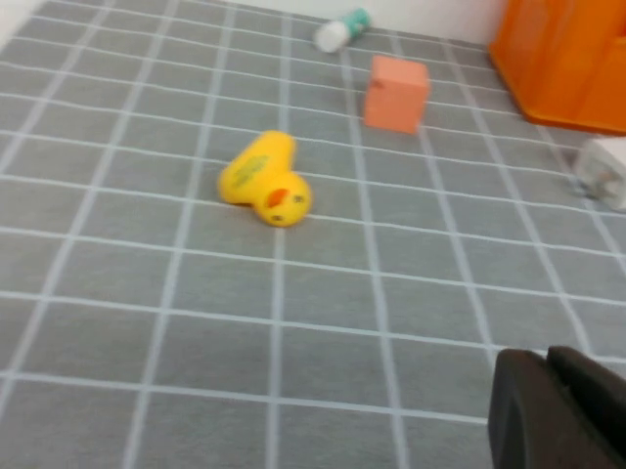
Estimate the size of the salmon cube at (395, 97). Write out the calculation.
Real size: about 4.7 cm
Opposite edges: (390, 129), (403, 60)
Apparent size = sqrt((403 - 390)^2 + (129 - 60)^2) = 70 px
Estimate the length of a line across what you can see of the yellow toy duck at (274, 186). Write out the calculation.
Real size: about 4.5 cm
Opposite edges: (242, 151), (302, 218)
Apparent size = sqrt((302 - 242)^2 + (218 - 151)^2) = 90 px
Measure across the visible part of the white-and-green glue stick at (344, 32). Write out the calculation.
Real size: about 2.0 cm
Opposite edges: (335, 20), (350, 41)
Apparent size = sqrt((350 - 335)^2 + (41 - 20)^2) = 26 px
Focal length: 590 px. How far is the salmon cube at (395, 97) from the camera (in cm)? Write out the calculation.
Distance = focal length * real size / apparent size = 590 * 4.7 / 70 = 39.6 cm
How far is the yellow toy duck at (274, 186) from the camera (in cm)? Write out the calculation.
Distance = focal length * real size / apparent size = 590 * 4.5 / 90 = 29.5 cm
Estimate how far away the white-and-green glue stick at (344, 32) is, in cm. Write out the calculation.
Distance = focal length * real size / apparent size = 590 * 2.0 / 26 = 45.4 cm
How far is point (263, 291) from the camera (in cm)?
26.9
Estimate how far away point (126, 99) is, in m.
0.377
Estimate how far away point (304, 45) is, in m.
0.484
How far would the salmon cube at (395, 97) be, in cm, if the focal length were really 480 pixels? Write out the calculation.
Distance = focal length * real size / apparent size = 480 * 4.7 / 70 = 32.2 cm
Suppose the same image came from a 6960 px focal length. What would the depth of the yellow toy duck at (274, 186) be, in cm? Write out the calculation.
Distance = focal length * real size / apparent size = 6960 * 4.5 / 90 = 348.0 cm
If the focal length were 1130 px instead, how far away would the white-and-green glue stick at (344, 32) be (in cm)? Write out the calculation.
Distance = focal length * real size / apparent size = 1130 * 2.0 / 26 = 86.9 cm
